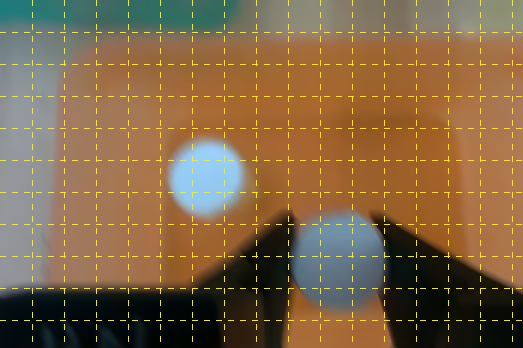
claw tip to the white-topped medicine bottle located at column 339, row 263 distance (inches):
1.0
